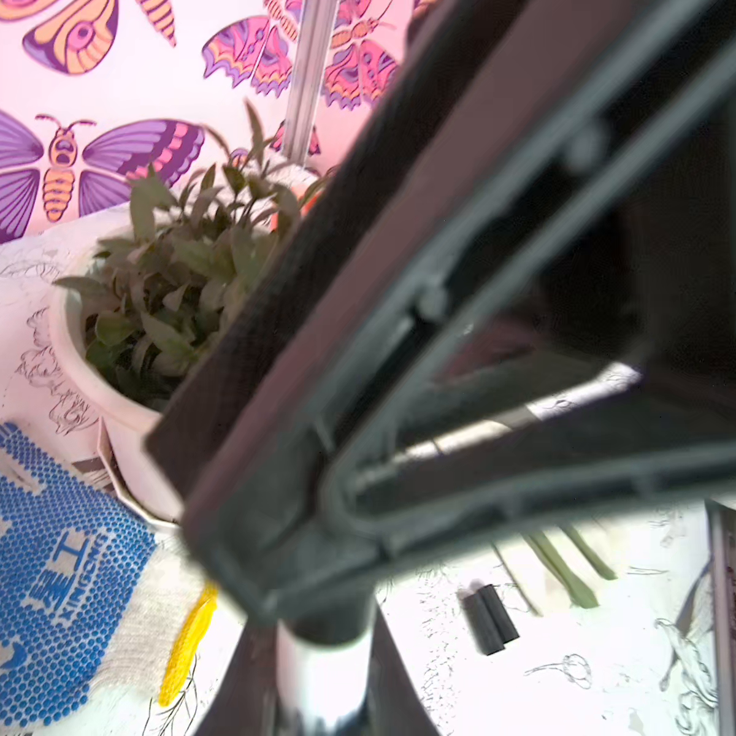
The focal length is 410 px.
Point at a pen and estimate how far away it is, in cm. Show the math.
Location: (321, 684)
Edge pixels: (276, 664), (369, 665)
Apparent span = sqrt((369 - 276)^2 + (665 - 664)^2) = 93 px
Physical span: about 1.4 cm
Distance from the camera = focal length * physical span / apparent span = 410 * 1.4 / 93 = 6.2 cm
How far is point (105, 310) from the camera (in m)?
0.209
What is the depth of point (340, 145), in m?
0.693
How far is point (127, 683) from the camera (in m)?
0.223
